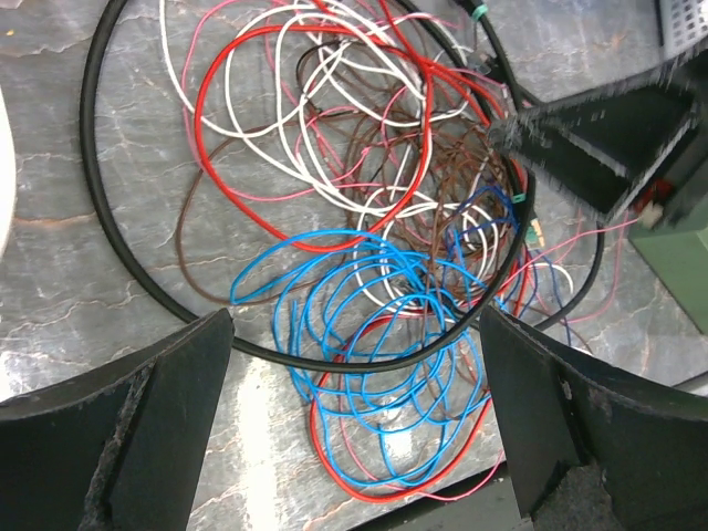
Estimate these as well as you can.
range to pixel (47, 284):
183 millimeters
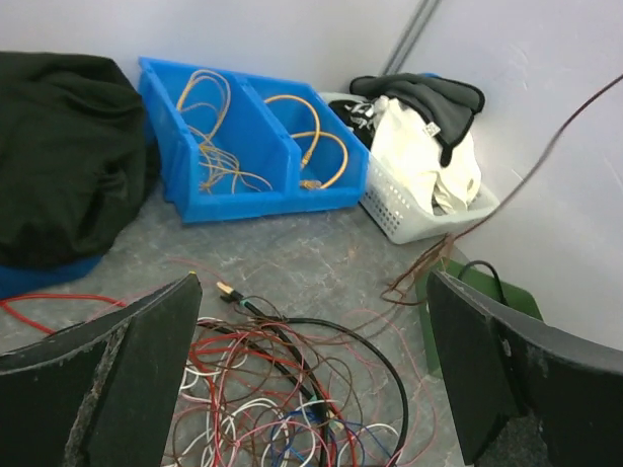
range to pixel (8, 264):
333 millimeters
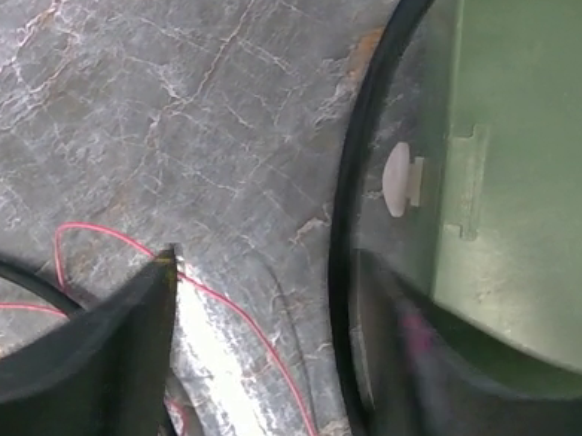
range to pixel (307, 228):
209 millimeters
